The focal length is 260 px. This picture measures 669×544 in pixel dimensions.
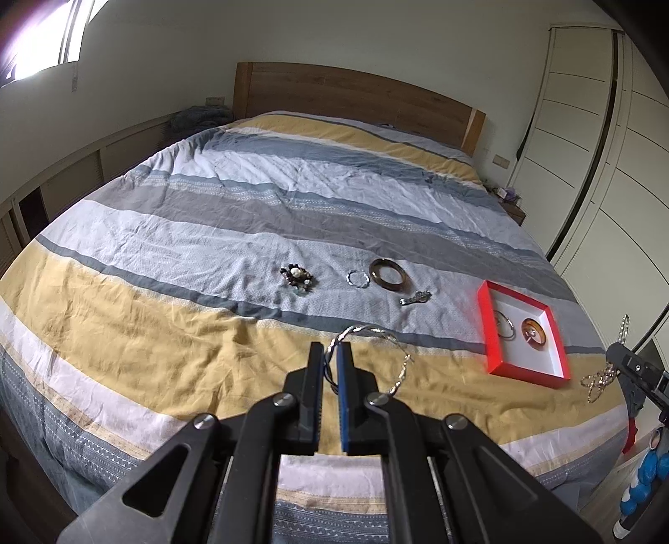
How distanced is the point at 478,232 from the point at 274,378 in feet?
2.551

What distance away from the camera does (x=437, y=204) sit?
84.6 centimetres

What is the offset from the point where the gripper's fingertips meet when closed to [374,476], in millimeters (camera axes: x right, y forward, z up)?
(46, 82, -171)

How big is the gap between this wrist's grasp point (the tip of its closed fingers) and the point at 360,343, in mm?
225

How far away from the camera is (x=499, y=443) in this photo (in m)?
0.250

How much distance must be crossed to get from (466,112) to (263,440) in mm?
2120

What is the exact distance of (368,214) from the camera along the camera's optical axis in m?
0.657

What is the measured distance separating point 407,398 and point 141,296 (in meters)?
0.410

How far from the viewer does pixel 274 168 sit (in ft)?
2.611

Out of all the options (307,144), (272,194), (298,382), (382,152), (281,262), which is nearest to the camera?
(298,382)

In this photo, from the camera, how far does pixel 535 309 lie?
1.499 ft

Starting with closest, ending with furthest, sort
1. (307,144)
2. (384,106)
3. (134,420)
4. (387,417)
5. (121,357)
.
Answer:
(387,417)
(134,420)
(121,357)
(307,144)
(384,106)

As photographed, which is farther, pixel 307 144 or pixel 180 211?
pixel 307 144

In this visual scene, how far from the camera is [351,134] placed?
4.210ft

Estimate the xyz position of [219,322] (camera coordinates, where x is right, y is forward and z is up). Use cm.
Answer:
(-15.2, 32.3, -5.5)

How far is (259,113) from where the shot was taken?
1531 millimetres

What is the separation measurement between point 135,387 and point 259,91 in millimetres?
1937

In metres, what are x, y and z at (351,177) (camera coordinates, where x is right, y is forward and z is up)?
(0.073, 0.863, 0.371)

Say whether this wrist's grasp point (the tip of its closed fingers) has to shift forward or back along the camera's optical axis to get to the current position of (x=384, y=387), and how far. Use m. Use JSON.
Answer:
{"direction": "forward", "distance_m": 0.166}

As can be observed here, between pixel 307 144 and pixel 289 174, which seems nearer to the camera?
pixel 289 174

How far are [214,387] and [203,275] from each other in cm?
19.4

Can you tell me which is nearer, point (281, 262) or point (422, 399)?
point (422, 399)

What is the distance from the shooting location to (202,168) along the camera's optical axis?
0.727 meters

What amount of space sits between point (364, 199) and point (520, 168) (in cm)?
188.2

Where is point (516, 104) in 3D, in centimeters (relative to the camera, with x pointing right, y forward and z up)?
(149.3, 127.5, 142.3)

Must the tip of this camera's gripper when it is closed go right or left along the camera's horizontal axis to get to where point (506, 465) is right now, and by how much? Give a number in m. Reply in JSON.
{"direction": "right", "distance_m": 0.047}

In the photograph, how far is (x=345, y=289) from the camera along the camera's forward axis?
0.422 metres
